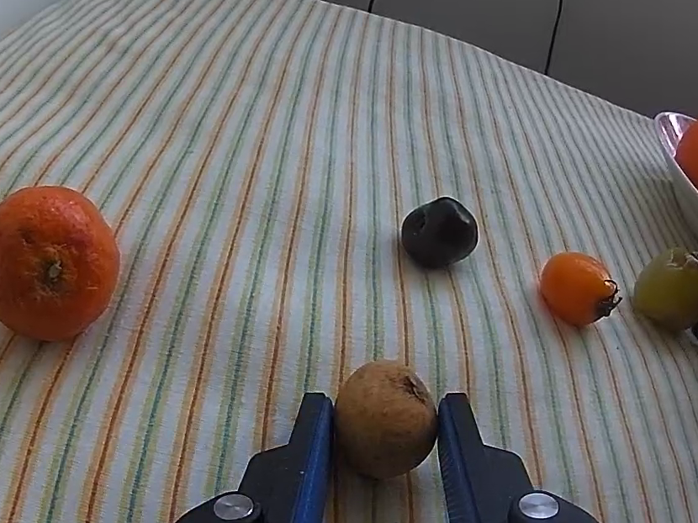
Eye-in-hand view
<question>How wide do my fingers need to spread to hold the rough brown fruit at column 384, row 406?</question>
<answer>~2.3 cm</answer>
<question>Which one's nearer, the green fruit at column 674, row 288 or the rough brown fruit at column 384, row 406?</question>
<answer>the rough brown fruit</answer>
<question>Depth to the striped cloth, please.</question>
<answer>~19.6 cm</answer>
